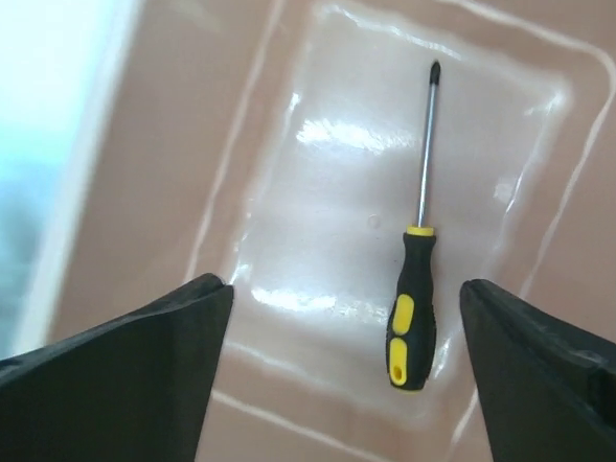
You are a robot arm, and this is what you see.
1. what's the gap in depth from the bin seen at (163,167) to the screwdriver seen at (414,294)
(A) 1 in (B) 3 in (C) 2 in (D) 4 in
C
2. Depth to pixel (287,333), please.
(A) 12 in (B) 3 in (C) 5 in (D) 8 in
A
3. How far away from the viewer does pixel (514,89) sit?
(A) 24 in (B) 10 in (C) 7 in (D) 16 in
B
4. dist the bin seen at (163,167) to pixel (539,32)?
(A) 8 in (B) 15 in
A
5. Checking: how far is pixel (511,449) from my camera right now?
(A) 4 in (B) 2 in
A
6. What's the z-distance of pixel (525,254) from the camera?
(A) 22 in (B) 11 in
B
